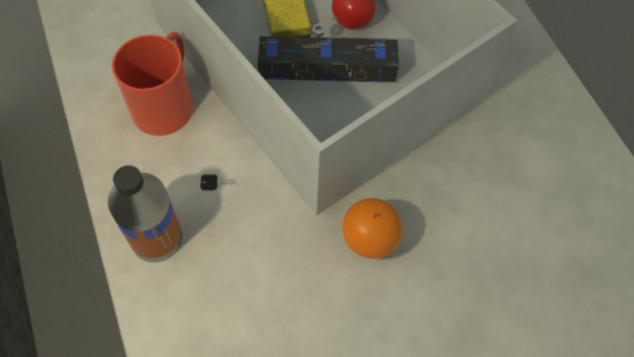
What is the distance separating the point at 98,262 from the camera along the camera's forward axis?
1.551 m

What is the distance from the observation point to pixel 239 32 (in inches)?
40.23

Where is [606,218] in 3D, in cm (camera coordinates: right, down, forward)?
(37.1, 5.1, 90.0)

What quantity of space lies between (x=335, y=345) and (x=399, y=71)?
405 mm

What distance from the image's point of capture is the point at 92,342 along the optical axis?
1470 mm

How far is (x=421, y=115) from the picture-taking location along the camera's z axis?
0.862m

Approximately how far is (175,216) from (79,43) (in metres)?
0.360

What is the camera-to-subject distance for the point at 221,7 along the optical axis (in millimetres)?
1043

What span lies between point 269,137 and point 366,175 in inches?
5.40

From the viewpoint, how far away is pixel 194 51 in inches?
36.95

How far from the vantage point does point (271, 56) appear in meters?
0.952

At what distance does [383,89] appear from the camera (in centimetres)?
98.0

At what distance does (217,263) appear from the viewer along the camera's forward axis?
0.861 m

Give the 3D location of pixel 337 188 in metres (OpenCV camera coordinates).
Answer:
(0.025, 0.012, 0.866)

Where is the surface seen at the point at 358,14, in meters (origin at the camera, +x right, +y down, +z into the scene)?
(0.059, -0.234, 0.978)
